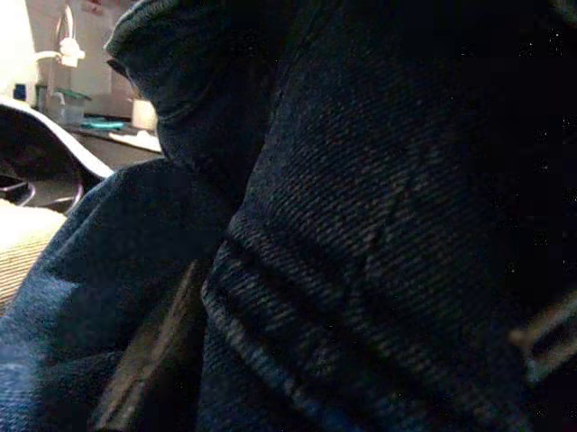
How far away from the viewer does pixel (59, 338) sit? Reply in plain English.
It's roughly 7.6 cm from the lens.

In this picture, how far from the camera is pixel (259, 233)? Reply in plain English.
Around 6.1 cm.

Could you estimate how far pixel (178, 291) is from the camera? Reply in plain English.
Looks like 6.9 cm.

Tell me how far it is between pixel (59, 338) and pixel (311, 149). Reply in plain English.
approx 6.6 cm

4 cm — is pixel (170, 353) closer than that to the camera?
No

From where this photo was taken, how far away is pixel (311, 149)? Reply in plain English.
The depth is 5.7 cm.

If I'm looking through this camera, how far away is pixel (359, 103)? Reply in plain English.
Depth: 5.5 cm.

